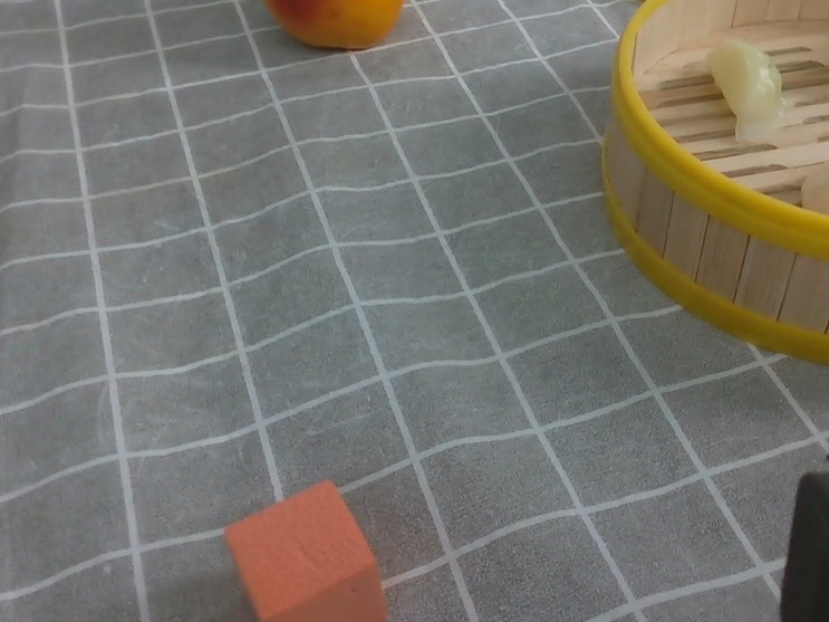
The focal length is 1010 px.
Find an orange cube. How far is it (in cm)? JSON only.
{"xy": [300, 551], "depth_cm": 29.5}
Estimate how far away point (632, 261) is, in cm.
43.4
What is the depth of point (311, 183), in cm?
46.8
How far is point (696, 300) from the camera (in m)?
0.406
